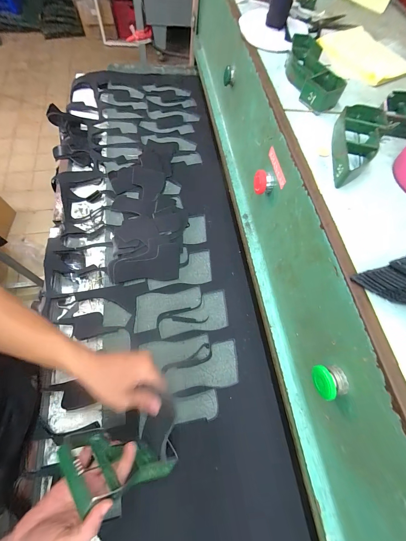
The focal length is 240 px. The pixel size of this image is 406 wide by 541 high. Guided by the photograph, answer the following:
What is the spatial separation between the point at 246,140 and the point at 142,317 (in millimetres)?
444

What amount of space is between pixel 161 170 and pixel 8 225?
1.70 metres

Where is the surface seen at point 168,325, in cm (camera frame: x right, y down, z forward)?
(-7.7, 12.0, 52.5)

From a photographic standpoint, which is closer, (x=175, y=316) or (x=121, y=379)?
(x=121, y=379)

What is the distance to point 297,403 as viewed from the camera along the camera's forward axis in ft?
1.28

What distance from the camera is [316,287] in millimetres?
321

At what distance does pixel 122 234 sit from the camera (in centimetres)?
59.5

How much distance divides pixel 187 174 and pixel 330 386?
2.025 ft

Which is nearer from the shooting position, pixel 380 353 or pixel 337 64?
pixel 380 353

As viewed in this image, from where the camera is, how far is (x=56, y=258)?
573 mm

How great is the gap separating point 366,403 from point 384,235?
223 mm

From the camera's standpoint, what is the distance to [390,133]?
1.192 feet

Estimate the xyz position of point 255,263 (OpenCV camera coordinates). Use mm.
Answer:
(107, -13, 487)

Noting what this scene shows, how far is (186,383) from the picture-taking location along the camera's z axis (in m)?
0.48

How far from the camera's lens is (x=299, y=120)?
1.233 feet

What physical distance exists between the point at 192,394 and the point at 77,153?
720 millimetres

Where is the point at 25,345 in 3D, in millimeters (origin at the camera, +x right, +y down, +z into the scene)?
(-252, 107, 337)

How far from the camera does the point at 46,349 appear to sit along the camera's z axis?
34.2 centimetres

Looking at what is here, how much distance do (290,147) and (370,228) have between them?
0.525ft

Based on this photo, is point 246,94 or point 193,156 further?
point 193,156

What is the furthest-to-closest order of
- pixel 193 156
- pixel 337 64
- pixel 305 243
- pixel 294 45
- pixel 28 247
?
1. pixel 28 247
2. pixel 193 156
3. pixel 337 64
4. pixel 294 45
5. pixel 305 243

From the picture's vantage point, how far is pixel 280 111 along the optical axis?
1.207 feet

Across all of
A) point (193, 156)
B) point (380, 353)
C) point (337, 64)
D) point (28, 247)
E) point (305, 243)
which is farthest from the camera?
point (28, 247)
